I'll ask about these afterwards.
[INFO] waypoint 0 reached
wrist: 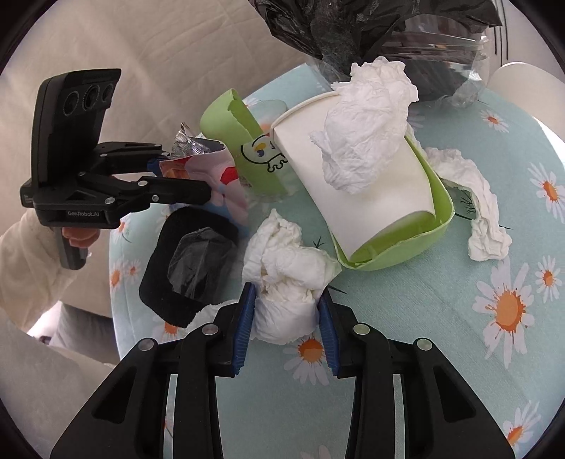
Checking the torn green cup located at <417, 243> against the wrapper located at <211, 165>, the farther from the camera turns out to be the wrapper.
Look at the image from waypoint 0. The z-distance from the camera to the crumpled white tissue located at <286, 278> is 0.110 metres.
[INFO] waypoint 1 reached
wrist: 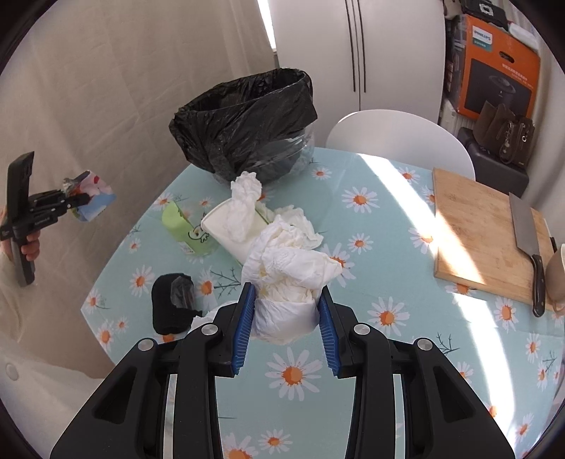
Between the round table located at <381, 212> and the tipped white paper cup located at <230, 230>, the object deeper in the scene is the round table.
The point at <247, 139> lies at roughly 0.285 metres from the camera.
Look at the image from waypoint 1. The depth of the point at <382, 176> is 0.382 metres.
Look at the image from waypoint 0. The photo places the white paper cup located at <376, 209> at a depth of 0.081 metres.
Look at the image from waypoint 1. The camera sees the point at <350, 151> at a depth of 0.496 metres.
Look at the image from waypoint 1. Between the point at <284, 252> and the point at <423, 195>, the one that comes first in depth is the point at <284, 252>.
